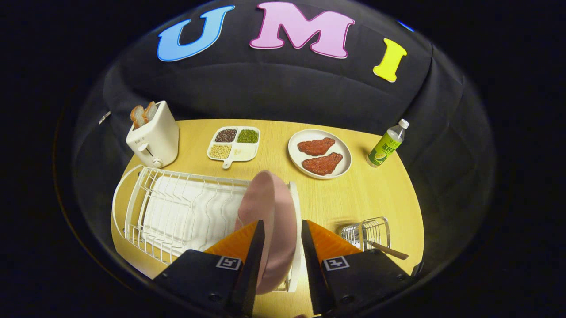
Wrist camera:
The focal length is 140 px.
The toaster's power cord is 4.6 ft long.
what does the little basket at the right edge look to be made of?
metal wire
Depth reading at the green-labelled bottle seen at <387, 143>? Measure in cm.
around 35.5cm
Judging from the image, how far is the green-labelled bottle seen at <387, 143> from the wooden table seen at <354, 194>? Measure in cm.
around 20.3cm
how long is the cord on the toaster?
The toaster's cord is 4.6 ft long.
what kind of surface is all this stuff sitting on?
It's all on a light wood-coloured tabletop.
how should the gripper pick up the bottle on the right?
upright, gently around its middle
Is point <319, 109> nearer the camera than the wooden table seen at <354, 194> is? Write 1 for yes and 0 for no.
0
